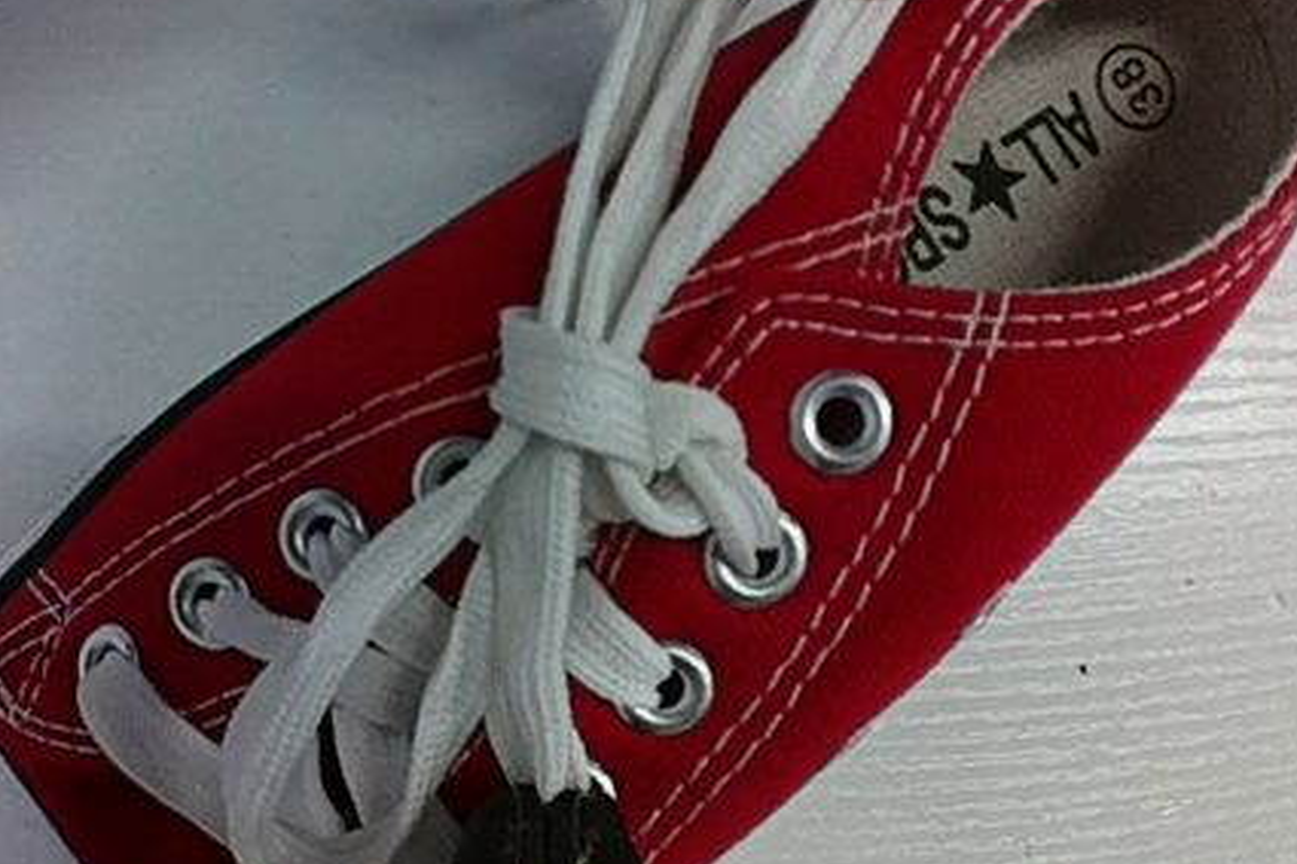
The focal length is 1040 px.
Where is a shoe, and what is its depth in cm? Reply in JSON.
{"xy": [987, 199], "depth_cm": 13.1}
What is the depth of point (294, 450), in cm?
10.6
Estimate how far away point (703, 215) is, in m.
0.094
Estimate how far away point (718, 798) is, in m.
0.094
